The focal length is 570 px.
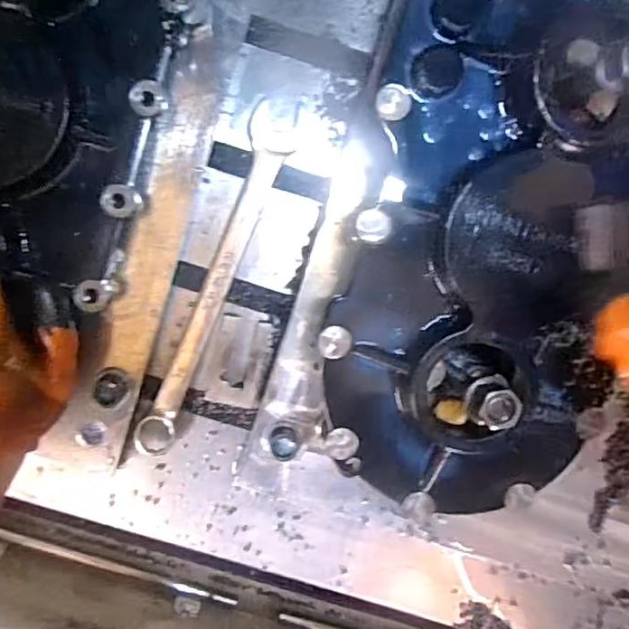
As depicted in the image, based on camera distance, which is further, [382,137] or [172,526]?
[172,526]

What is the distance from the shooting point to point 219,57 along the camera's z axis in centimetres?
41.4

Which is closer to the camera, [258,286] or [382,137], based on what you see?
[382,137]

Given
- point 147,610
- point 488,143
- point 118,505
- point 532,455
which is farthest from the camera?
point 147,610

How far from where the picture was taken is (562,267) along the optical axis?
0.395m

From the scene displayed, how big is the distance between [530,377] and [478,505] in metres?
0.104

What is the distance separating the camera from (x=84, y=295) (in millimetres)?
387

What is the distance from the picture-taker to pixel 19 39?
342mm

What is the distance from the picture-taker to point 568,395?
423mm

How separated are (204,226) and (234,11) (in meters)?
0.159

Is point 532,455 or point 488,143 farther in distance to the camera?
point 532,455

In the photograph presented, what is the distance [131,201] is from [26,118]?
0.084 m

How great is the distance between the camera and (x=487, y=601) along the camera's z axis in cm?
52.7

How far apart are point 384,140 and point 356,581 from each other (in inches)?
14.82

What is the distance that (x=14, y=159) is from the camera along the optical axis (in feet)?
1.136

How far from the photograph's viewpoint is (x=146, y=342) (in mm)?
433

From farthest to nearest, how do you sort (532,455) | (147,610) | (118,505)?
(147,610), (118,505), (532,455)

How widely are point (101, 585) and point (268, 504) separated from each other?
35.4 cm

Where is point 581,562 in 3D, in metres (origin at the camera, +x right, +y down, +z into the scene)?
(0.217, 0.205, 0.500)

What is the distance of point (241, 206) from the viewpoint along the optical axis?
0.453 m

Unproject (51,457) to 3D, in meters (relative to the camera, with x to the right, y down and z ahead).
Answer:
(-0.226, 0.121, 0.464)

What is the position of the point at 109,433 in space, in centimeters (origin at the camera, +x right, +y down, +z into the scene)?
(-16.5, 9.4, 43.8)

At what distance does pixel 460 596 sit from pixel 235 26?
20.10 inches
